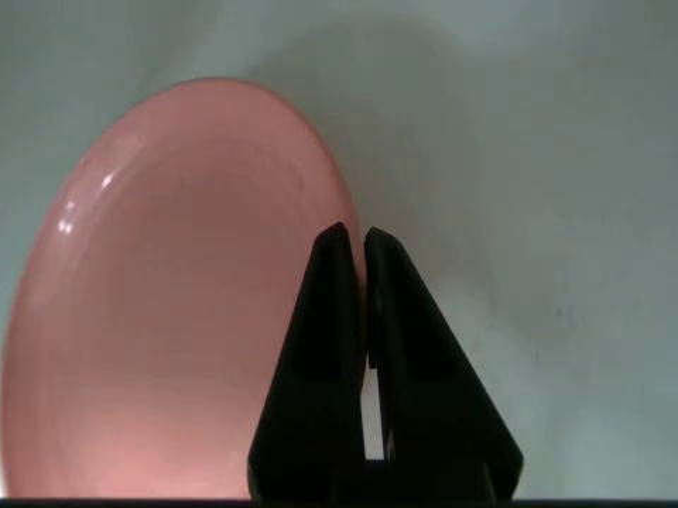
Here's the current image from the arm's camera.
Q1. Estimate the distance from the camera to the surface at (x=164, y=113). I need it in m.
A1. Close to 0.166m.

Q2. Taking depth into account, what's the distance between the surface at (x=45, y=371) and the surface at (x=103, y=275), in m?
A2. Best guess: 0.043m.

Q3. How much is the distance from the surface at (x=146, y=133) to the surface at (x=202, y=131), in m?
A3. 0.029m

